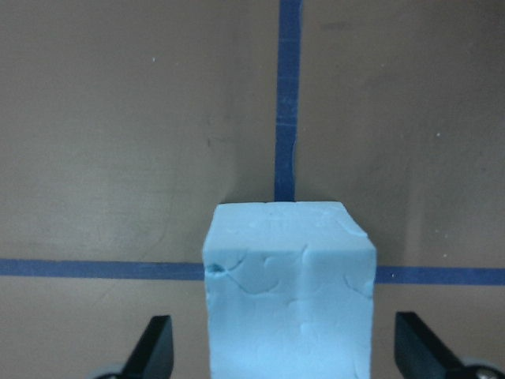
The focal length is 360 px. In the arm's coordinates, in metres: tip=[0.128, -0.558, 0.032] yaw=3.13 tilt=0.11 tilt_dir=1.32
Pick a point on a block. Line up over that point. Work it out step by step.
Block: pixel (289, 266)
Spot straight below the gripper: (281, 324)
Offset right in the picture ≈ 0.002 m
Offset up in the picture ≈ 0.038 m
Picture right, in the arm's axes = (cos(yaw), sin(yaw)) = (cos(3.13), sin(3.13)) = (-1.000, 0.012)
Picture up, in the arm's axes = (-sin(yaw), cos(yaw)) = (-0.012, -1.000)
Move = offset right × picture right + offset up × picture up = 0.002 × (-1.000, 0.012) + 0.038 × (-0.012, -1.000) = (-0.002, -0.038) m
New position = tip + move = (0.128, -0.558) + (-0.002, -0.038) = (0.126, -0.596) m
Length of the move = √((-0.002)² + (-0.038)²) = 0.038 m
Lined up to begin with (within 0.02 m)? 0.038 ≥ 0.02, so no
